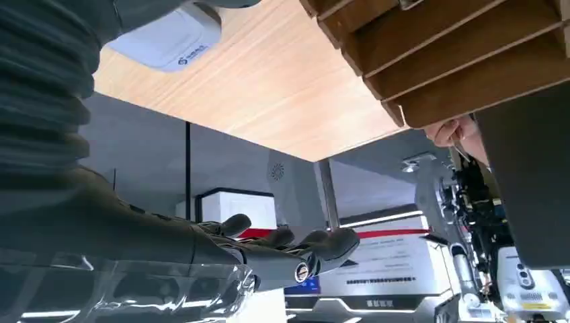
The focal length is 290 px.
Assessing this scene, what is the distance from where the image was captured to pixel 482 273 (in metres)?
1.718

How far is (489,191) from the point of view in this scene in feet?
5.941

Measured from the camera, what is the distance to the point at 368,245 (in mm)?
7953

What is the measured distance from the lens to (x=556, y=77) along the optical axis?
6.74 inches

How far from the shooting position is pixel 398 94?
205 mm

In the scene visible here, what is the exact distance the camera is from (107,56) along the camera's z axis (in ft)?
0.965

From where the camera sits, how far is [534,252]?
0.670 ft

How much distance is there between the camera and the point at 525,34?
0.533ft

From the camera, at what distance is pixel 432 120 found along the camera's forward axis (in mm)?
211

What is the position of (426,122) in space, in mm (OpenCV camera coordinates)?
(104, -30, 213)

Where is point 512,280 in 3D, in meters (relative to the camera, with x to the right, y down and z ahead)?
(1.248, 0.640, 1.577)
